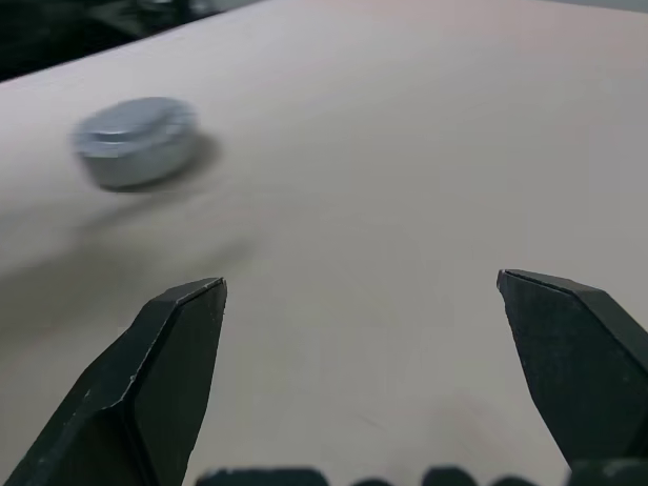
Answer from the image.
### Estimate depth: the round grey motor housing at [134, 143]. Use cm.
It's about 29.1 cm away.

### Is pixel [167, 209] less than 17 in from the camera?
yes

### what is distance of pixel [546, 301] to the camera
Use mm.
84 mm, roughly.

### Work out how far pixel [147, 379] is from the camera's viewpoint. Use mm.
I'd say 62 mm.

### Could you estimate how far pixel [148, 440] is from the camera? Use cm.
About 6.1 cm.

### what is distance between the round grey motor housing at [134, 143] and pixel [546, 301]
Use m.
Looks like 0.287 m.

